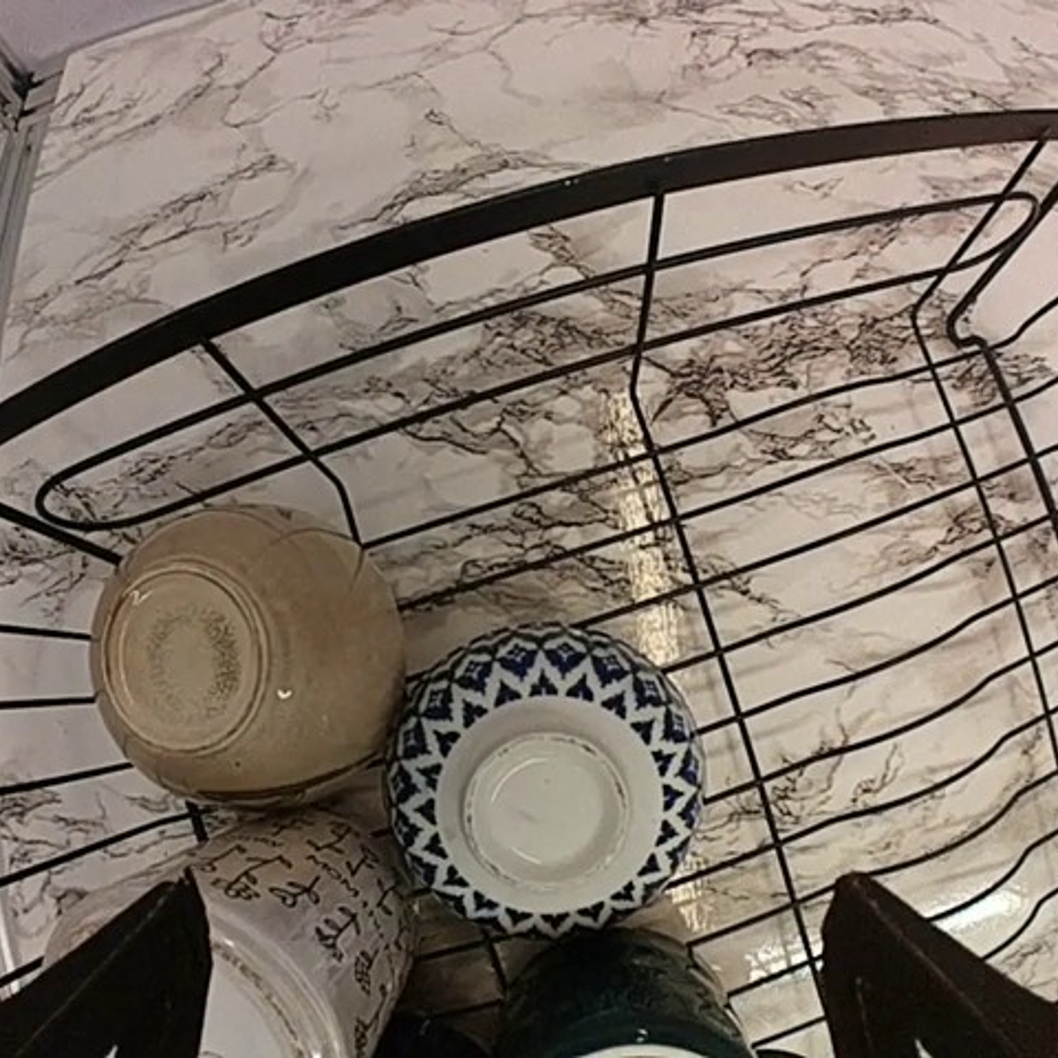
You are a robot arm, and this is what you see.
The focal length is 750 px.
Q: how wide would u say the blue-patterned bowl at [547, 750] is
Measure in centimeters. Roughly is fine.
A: The blue-patterned bowl at [547, 750] is approximately 10 centimeters in width.
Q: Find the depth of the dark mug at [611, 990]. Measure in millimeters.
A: From the viewpoint of this photo, the dark mug at [611, 990] is 194 millimeters away.
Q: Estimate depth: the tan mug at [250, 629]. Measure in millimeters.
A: In camera coordinates, the tan mug at [250, 629] has a depth of 210 millimeters.
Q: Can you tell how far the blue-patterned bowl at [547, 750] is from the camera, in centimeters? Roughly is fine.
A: The estimated depth of the blue-patterned bowl at [547, 750] from the camera is 21 centimeters.
